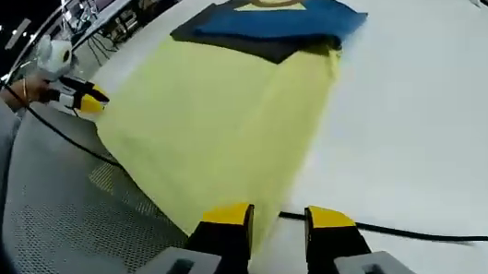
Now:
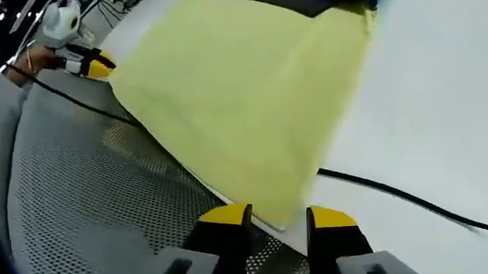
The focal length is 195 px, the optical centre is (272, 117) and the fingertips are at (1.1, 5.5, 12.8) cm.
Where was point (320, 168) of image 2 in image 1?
[281, 211]
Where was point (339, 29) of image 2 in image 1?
[303, 72]
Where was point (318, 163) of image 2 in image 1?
[279, 207]
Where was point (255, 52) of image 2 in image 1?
[223, 101]
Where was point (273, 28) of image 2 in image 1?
[241, 76]
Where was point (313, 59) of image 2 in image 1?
[277, 105]
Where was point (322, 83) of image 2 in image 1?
[284, 129]
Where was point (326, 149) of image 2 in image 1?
[287, 194]
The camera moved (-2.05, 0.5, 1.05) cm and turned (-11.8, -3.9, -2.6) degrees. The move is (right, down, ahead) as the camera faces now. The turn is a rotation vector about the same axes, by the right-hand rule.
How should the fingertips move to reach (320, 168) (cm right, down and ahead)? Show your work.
Same point in image 1: (281, 211)
Lens distortion: small
Corrected for the turn = (281, 211) rotated by (11.8, 3.9, 2.6) degrees = (290, 166)
Shift in x = 290 - 320 = -30 px
Pixels from centre = 290 - 272 = 18 px
Depth = (focal length · move right - pixels from centre · move ahead) / shift = (195 · (-2.05) - 18 · 1.05) / (-30) = (-399.75 - 18.9) / (-30) = -418.65 / (-30) = 14.0 cm
Right of the camera ≈ 3.6 cm
Down from the camera ≈ 3.8 cm
Offset = (right, down, depth) - fingertips = (3.6, 3.8, 14.0) - (1.1, 5.5, 12.8) = (2.5, -1.7, 1.2) cm
Between the fingers? maybe
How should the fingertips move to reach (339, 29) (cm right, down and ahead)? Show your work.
Same point in image 1: (303, 72)
Lens distortion: too large to triangulate
Depth ≈ 19.2 cm
Right of the camera ≈ 7.3 cm
Down from the camera ≈ -9.8 cm
Offset = (right, down, depth) - fingertips = (7.3, -9.8, 19.2) - (1.1, 5.5, 12.8) = (6.2, -15.3, 6.4) cm
Between the fingers? no
